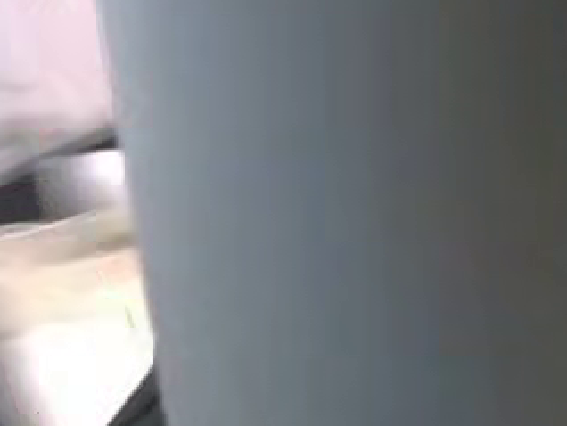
Would you say the point at (505, 405) lies more than 3 cm from where the camera is? Write 1 for yes and 0 for no.

1

From the viewpoint of this shot, is the point at (386, 50) under 3 cm away? Write 1 for yes and 0 for no.

0

What's the length of the vector from the point at (386, 50) to the point at (505, 405)?

around 2.7 cm

Range to the point at (287, 359)?

around 5.5 cm

